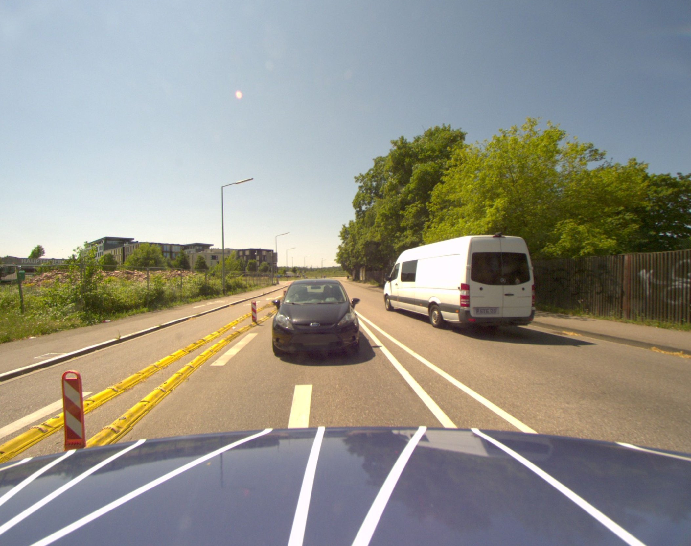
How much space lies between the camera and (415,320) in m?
11.3

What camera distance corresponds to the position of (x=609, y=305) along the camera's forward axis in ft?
33.9

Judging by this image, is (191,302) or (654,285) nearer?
(654,285)

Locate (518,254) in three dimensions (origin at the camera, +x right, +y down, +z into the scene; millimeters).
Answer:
(3696, -385, 6801)

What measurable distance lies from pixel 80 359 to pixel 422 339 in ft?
25.6

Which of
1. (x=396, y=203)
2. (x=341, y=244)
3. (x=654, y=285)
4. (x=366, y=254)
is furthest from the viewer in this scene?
(x=341, y=244)

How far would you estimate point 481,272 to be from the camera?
704cm

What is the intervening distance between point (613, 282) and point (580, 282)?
3.64 ft

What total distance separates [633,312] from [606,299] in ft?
2.80

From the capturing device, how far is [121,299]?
11.1 meters

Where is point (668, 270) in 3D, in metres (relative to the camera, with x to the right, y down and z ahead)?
(8.69, -0.07, 8.85)

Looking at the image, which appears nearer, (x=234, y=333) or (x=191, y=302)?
(x=234, y=333)

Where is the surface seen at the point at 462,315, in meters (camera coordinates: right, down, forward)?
(2.83, 1.06, 7.62)

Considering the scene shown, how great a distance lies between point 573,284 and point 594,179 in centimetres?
395

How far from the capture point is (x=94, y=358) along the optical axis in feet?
19.8

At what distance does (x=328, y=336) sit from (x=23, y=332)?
8.44 meters

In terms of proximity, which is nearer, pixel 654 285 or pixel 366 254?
pixel 654 285

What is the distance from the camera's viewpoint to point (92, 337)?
7652 millimetres

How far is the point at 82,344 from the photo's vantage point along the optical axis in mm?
6941

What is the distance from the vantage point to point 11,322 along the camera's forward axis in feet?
27.7

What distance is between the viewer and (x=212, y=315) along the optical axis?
13.2 meters

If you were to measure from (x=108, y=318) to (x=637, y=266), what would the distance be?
17.3 m

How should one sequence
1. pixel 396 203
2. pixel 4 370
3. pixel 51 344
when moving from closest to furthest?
pixel 4 370 < pixel 51 344 < pixel 396 203
